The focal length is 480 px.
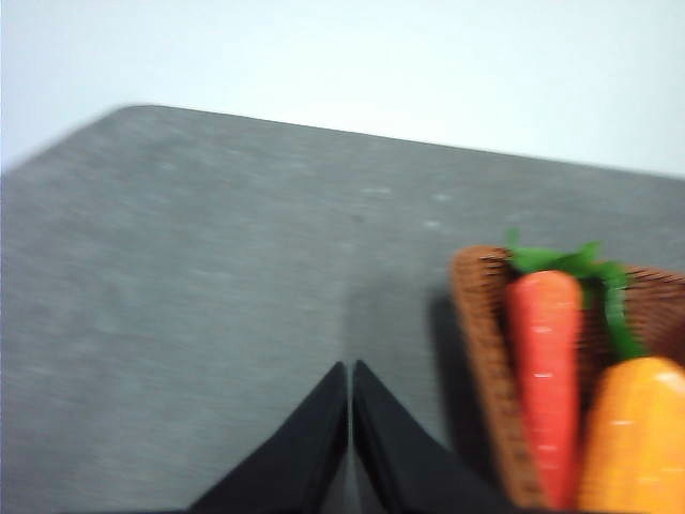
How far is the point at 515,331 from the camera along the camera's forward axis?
287mm

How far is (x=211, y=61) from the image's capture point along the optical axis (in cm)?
68.5

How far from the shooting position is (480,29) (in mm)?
658

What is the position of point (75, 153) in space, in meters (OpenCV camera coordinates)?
(-0.311, -0.114, 0.541)

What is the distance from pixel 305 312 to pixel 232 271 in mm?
74

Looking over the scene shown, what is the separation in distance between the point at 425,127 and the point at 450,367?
19.26 inches

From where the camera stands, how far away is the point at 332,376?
0.116 m

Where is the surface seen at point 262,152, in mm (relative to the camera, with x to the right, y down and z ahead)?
(-120, -133, 623)

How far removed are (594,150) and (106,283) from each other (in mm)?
695

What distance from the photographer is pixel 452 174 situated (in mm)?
641

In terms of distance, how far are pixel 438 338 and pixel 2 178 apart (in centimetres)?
43.5

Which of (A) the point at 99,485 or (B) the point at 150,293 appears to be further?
(B) the point at 150,293

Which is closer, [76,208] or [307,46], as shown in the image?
[76,208]

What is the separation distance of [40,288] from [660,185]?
765 mm

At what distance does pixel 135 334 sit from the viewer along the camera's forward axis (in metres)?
0.311

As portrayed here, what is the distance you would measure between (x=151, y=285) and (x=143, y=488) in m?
0.164

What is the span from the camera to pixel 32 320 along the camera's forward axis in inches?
12.16

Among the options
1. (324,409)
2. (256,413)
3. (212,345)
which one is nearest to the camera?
(324,409)

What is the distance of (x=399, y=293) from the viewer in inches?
15.31

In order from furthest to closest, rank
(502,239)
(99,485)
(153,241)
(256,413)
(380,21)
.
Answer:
(380,21), (502,239), (153,241), (256,413), (99,485)

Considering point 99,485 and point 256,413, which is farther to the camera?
point 256,413

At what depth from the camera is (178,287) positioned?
1.175 ft

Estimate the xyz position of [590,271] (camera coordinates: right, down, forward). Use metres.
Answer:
(0.154, 0.010, 0.323)
